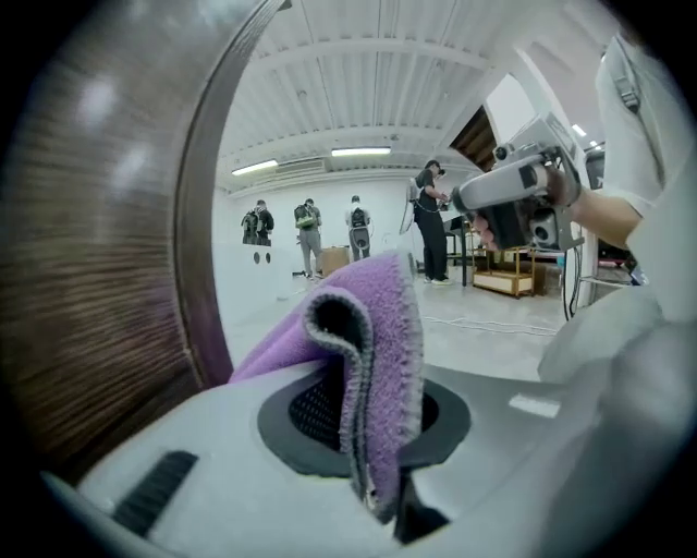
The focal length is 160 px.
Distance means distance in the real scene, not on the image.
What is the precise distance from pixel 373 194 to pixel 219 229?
442.9 centimetres

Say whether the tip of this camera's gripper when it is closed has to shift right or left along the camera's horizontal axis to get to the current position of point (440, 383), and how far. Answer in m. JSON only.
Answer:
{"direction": "right", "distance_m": 0.036}

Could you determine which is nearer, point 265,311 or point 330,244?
point 265,311

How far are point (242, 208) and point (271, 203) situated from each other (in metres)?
1.073

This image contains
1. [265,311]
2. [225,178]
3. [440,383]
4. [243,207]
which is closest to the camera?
[440,383]

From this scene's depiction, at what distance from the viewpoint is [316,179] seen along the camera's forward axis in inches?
156.06

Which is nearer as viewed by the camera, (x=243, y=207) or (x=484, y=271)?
(x=484, y=271)

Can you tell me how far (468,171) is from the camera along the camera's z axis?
11.463ft

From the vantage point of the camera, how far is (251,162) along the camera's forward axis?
3115mm

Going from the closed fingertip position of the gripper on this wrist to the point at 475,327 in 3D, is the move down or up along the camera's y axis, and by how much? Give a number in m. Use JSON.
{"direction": "down", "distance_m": 0.242}

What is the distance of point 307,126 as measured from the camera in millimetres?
2434

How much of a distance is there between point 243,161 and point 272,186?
1.113 meters

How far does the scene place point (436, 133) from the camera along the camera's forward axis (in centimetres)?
248.3

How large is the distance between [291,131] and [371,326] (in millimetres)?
3909

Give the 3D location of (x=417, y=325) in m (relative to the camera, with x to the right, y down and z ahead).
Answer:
(0.029, 0.024, 0.073)

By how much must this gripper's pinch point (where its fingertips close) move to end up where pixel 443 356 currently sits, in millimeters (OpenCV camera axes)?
(356, 286, 475)

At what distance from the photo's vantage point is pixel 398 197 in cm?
414.9

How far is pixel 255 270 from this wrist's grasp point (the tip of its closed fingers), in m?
1.496

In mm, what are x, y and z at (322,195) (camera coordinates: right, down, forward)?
(-876, -2170, 4246)

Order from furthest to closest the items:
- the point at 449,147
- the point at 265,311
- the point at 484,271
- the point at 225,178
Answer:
the point at 225,178
the point at 449,147
the point at 484,271
the point at 265,311

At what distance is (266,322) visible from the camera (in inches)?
41.52

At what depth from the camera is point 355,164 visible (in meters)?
3.952

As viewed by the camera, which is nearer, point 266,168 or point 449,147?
point 449,147

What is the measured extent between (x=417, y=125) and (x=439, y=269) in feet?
9.225

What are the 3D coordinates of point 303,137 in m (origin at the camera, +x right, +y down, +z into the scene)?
(-1.036, -2.752, 2.680)

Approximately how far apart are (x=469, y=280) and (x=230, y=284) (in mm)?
2481

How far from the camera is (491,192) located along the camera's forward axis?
10.6 cm
